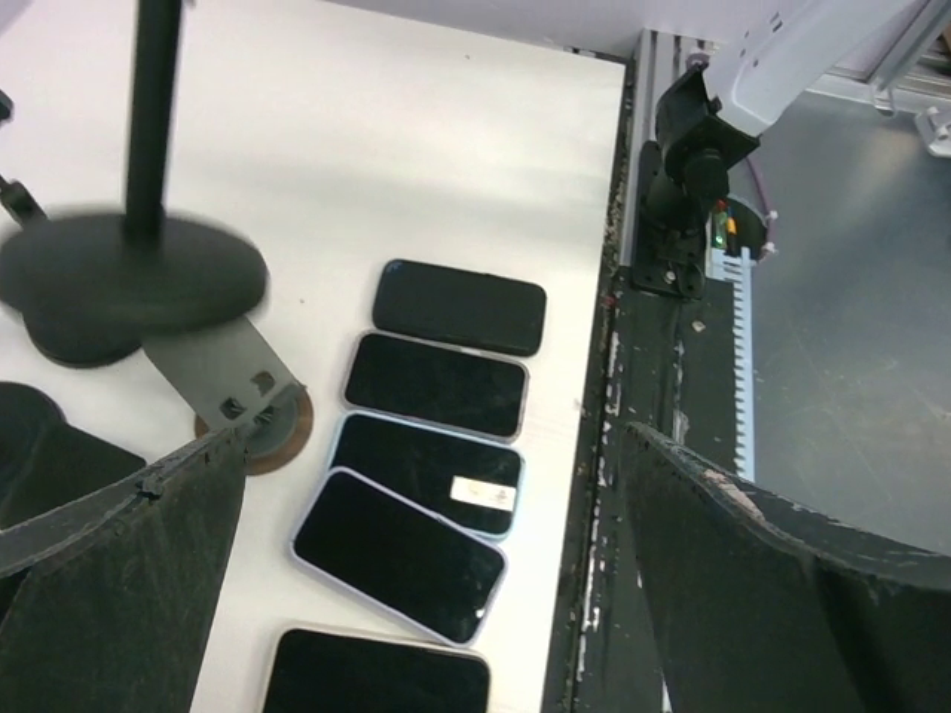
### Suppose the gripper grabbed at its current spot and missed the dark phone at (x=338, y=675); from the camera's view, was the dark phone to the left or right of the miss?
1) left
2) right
1

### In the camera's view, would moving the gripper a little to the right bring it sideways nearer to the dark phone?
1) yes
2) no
2

